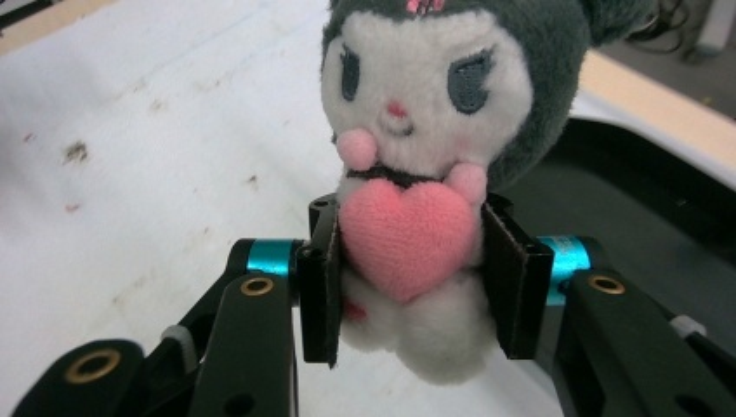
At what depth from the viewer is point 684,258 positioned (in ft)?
0.764

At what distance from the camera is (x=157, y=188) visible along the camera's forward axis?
0.284m

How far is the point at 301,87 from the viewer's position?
32.5 cm

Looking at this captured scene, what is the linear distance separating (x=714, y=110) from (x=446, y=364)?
4.742 ft

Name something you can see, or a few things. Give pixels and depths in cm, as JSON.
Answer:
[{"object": "pink heart", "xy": [408, 240], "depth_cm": 8.1}, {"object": "plush", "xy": [417, 172], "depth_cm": 8.5}]

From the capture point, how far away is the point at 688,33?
1.244 m

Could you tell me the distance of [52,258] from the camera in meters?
0.260

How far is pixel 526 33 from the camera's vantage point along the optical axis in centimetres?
7.1

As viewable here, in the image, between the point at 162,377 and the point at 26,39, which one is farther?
the point at 26,39

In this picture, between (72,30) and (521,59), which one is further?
(72,30)

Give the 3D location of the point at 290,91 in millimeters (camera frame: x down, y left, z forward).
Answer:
(-100, 66, 324)

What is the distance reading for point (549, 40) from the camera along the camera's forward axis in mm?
71

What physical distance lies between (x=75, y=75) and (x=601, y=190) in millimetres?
460

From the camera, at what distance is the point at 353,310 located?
90mm

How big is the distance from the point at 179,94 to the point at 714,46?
1500 millimetres

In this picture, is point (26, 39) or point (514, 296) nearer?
point (514, 296)

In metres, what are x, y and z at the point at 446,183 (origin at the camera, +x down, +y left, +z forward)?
(-0.005, -0.018, 0.085)

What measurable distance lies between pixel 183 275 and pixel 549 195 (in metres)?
0.253
